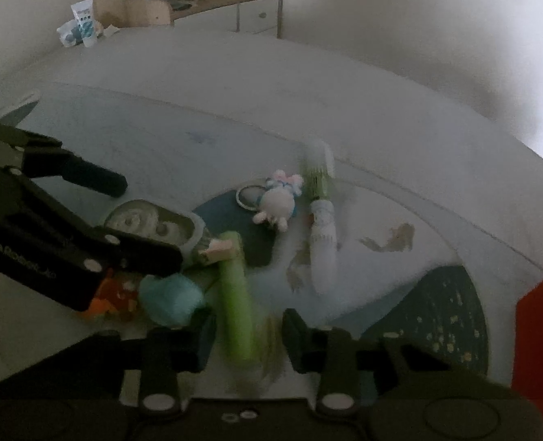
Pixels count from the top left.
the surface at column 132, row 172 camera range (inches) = 9
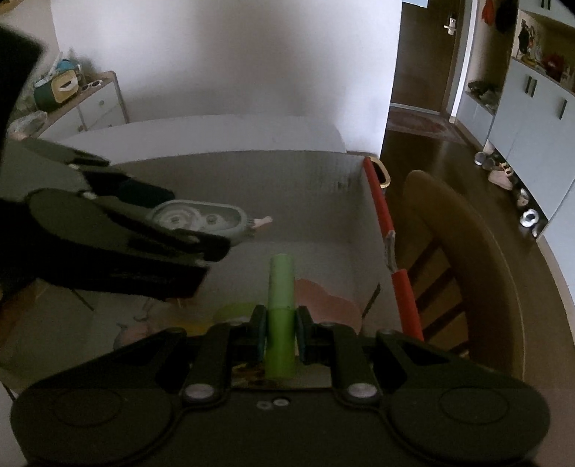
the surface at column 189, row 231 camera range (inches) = 6
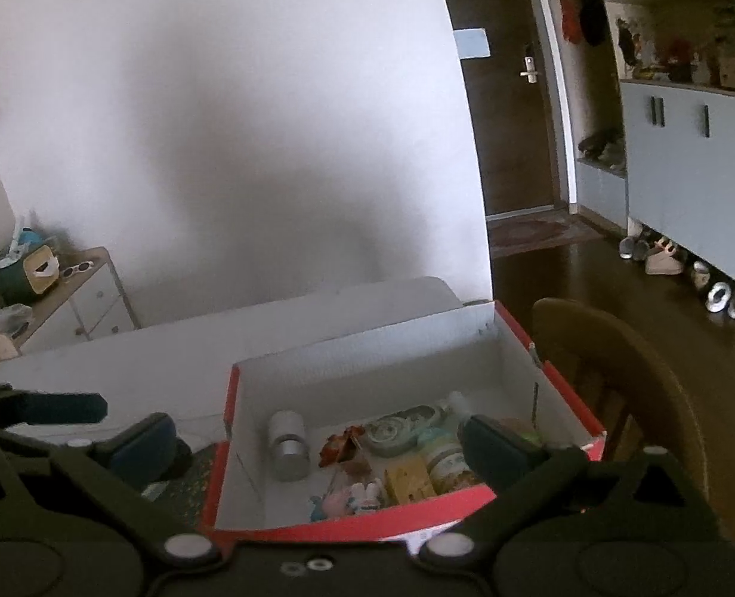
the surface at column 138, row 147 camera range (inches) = 46
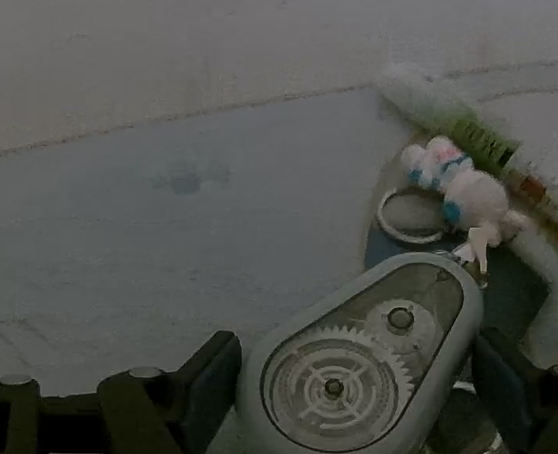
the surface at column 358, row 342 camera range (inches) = 6
